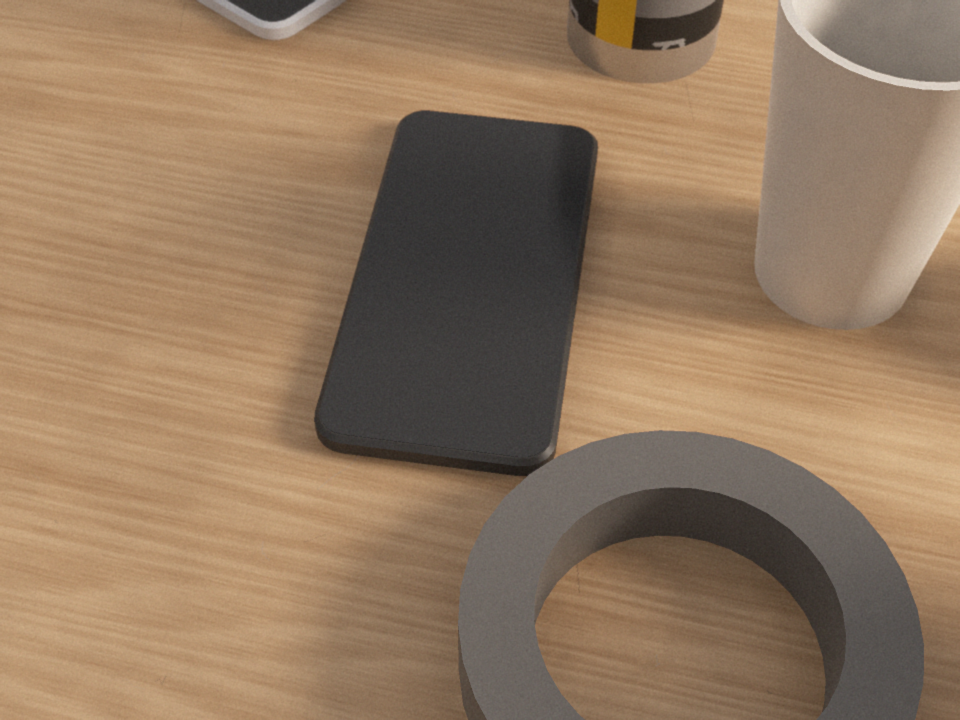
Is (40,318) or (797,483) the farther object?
(40,318)

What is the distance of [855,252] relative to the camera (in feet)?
1.27

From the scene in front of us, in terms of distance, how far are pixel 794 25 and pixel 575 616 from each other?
0.541 ft

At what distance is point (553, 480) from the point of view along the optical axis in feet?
1.16

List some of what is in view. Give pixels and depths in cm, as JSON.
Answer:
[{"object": "phone", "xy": [464, 296], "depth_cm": 41.4}]

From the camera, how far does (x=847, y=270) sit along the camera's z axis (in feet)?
1.29

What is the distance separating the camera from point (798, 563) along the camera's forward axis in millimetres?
348

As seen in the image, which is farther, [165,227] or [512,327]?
[165,227]

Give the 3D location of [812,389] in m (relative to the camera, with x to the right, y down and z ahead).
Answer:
(0.100, 0.009, 0.403)

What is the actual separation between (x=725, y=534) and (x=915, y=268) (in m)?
0.10

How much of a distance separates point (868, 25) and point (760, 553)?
160 mm

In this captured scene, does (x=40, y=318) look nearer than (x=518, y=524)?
No

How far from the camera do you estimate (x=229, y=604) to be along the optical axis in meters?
0.35

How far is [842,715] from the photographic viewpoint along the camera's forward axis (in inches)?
12.25

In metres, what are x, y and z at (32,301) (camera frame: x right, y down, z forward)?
(-0.142, -0.019, 0.423)

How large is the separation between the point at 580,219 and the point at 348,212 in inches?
3.08

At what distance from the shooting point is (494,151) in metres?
0.46

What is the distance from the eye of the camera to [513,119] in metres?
0.47
